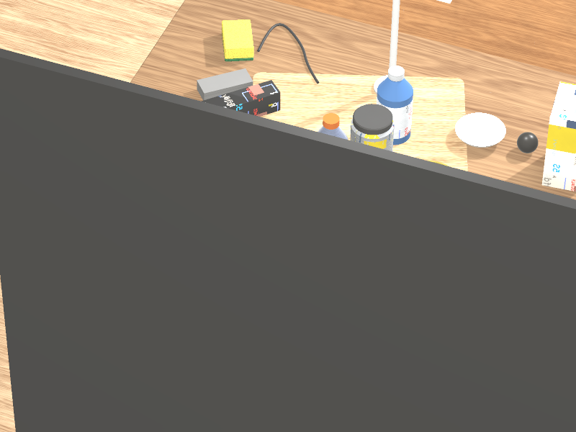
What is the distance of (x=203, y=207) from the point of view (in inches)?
155.65

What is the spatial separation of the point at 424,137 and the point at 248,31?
0.43 m

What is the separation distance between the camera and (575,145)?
433.9 centimetres

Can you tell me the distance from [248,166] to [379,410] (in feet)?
1.78

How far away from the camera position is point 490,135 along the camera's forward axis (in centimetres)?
451.9

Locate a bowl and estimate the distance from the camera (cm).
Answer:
(480, 129), 452.9 cm

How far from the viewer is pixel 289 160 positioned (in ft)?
12.50

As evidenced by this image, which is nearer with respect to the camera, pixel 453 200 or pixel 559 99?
pixel 453 200

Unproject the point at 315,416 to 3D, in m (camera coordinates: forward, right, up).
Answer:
(4.200, 0.048, -0.350)

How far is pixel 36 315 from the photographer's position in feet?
14.10

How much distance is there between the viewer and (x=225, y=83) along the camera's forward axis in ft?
15.05

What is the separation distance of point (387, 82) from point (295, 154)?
67.4 centimetres

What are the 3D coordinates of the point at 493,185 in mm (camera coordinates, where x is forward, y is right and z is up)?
(3690, 316, 47)

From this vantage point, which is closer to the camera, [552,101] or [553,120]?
[553,120]

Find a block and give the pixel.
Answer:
(223,83)

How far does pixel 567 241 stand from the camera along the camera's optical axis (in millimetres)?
3705

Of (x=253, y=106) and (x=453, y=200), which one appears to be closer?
(x=453, y=200)

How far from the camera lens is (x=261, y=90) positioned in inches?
178.65

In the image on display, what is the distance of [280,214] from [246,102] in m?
0.65
